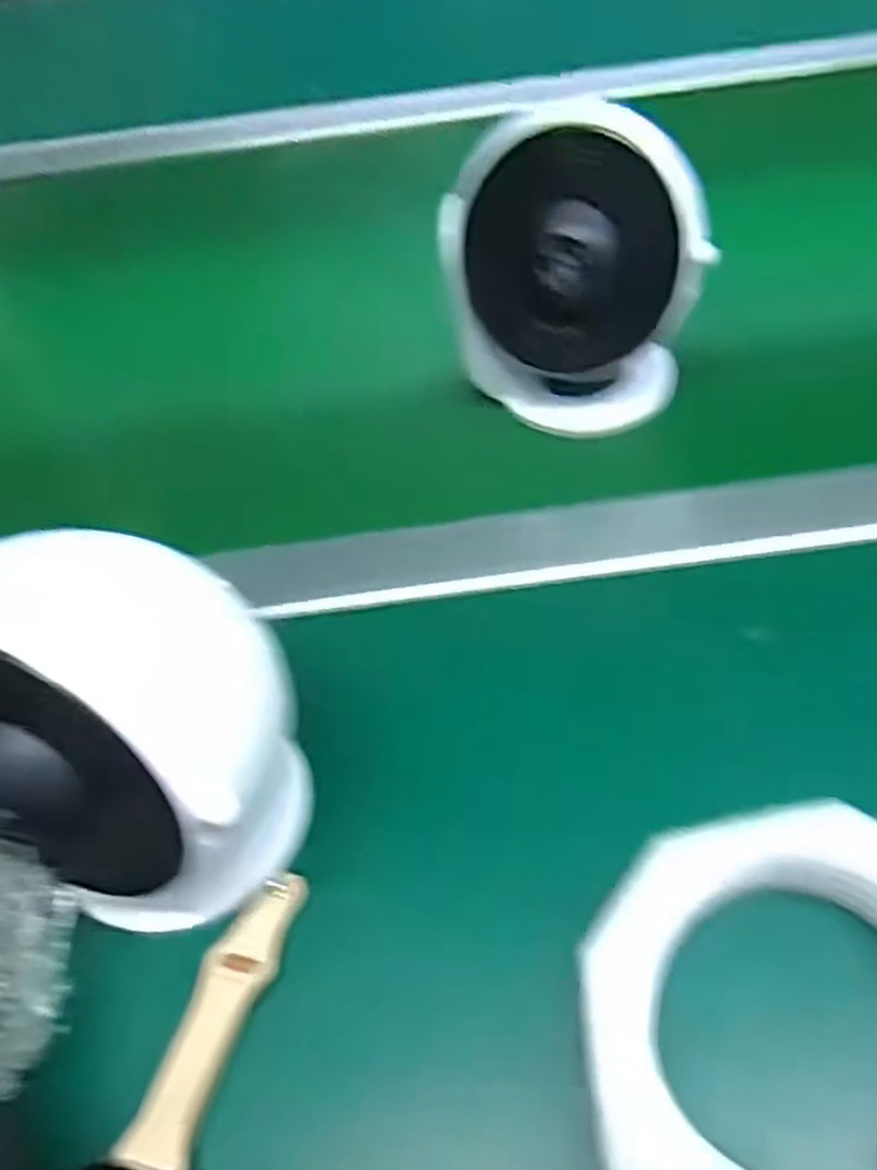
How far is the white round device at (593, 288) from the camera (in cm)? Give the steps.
Edges: (576, 99), (576, 437)
Physical size ≈ 15.3 cm
Size in pixels = 437 - 99 = 338 px
Focal length ≈ 850 px
Depth = focal length · physical size / size in pixels = 850 · 15.3 / 338 = 38.5 cm
